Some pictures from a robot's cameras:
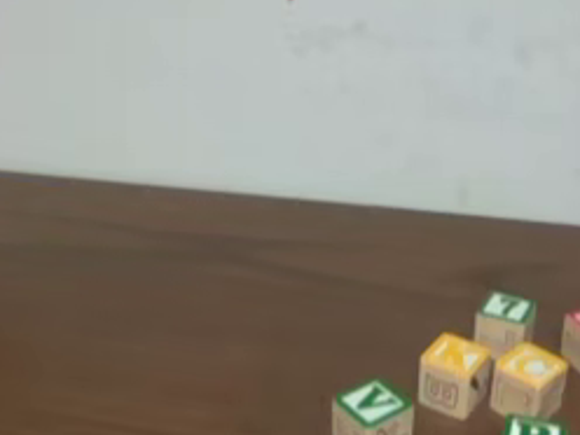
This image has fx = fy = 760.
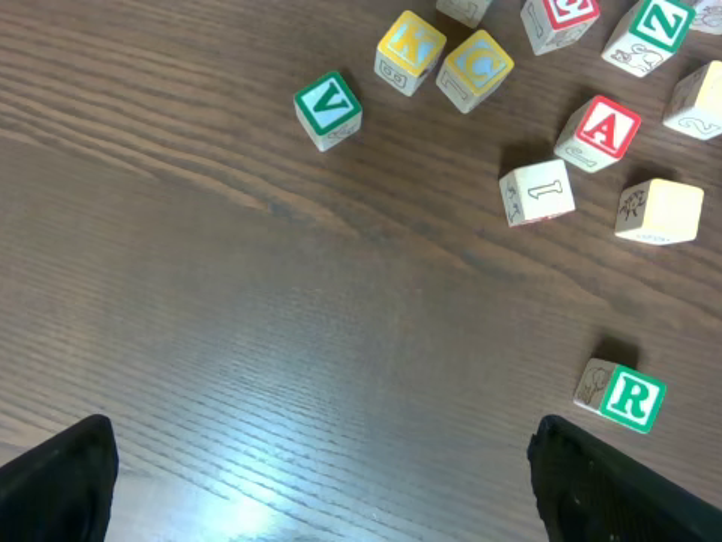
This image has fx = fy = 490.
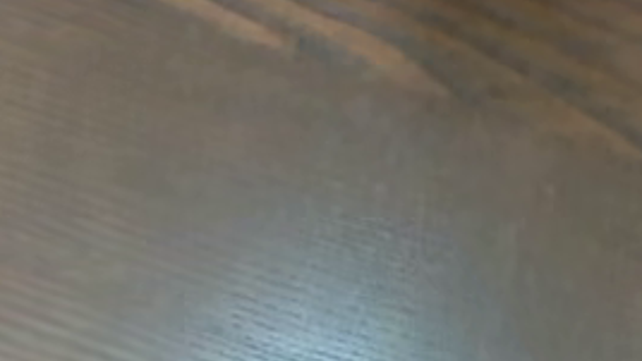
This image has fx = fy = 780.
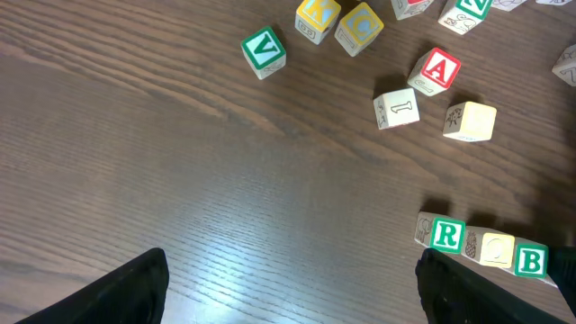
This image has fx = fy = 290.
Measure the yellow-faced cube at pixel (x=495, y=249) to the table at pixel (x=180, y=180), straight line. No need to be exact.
301 mm.
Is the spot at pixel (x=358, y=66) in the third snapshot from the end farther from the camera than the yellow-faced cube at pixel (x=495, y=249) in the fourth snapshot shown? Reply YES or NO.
YES.
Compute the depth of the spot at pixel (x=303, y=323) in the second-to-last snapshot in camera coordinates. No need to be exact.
289 mm.
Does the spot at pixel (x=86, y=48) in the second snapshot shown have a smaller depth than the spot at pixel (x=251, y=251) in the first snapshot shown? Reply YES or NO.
YES.
